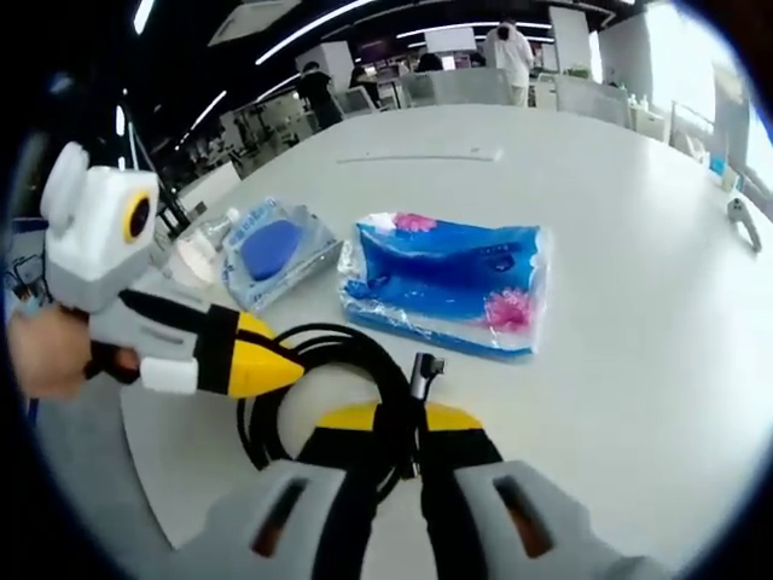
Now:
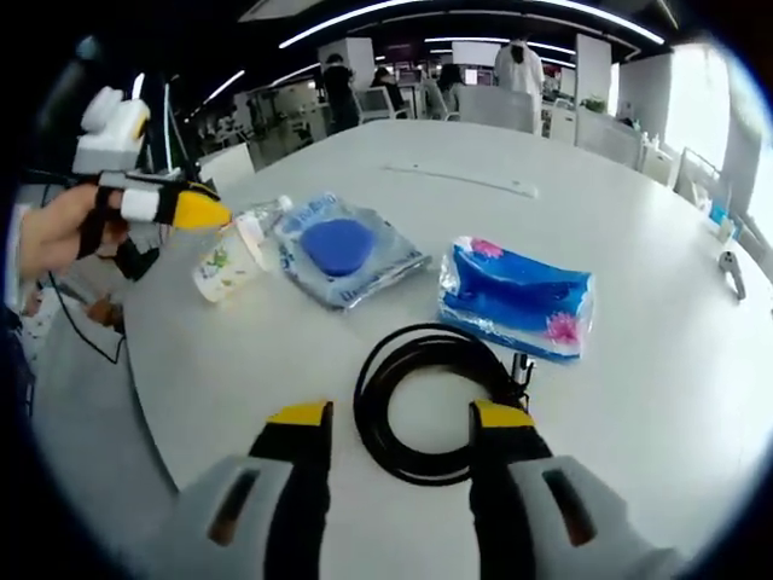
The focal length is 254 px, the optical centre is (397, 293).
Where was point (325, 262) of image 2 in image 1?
[252, 267]
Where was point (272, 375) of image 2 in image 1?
hidden
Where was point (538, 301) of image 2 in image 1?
[473, 277]
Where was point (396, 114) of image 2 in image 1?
[379, 110]
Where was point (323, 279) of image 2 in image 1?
[247, 285]
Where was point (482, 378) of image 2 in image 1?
[384, 387]
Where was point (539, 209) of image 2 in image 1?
[498, 171]
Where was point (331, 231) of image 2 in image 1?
[266, 235]
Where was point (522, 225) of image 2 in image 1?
[472, 190]
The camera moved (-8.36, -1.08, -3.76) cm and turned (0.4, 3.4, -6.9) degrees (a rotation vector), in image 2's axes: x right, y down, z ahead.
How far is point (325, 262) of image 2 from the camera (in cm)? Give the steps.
Same point in image 1: (252, 267)
Lens distortion: too large to triangulate
Depth ≈ 26.5 cm
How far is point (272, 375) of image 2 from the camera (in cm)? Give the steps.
Same point in image 1: hidden, so can't triangulate
Depth ≈ 19.0 cm
